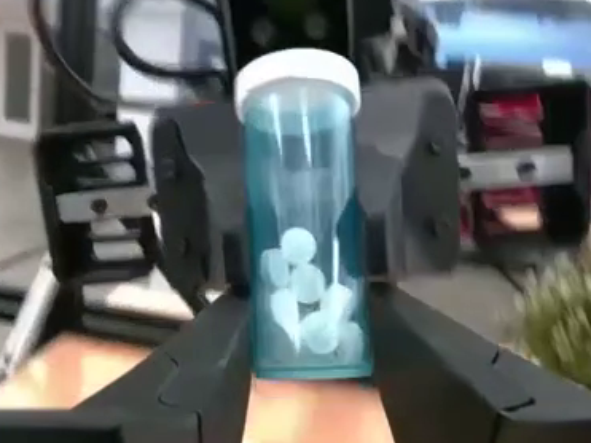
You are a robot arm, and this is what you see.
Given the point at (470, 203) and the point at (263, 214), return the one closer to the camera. The point at (263, 214)
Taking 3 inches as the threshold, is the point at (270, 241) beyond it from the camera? Yes
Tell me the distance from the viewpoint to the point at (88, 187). 7.1 inches
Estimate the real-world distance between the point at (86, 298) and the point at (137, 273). 22.2 inches
